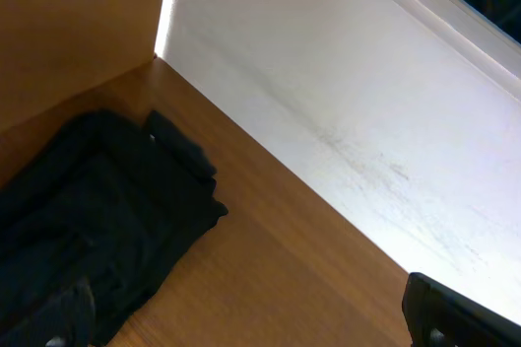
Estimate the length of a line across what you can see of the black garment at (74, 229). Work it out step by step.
Real span ~ 23.3 cm
Edge pixels: (19, 174), (145, 300)
Apparent span = sqrt((145 - 19)**2 + (300 - 174)**2) = 178 px
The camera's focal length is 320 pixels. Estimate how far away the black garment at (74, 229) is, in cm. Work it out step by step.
Distance = focal length * real span / apparent span = 320 * 23.3 / 178 = 41.9 cm
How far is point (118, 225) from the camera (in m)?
0.42
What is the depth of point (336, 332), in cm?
54.0
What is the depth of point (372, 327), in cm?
57.0
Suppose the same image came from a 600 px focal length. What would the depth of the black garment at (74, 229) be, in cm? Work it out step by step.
Distance = focal length * real span / apparent span = 600 * 23.3 / 178 = 78.5 cm
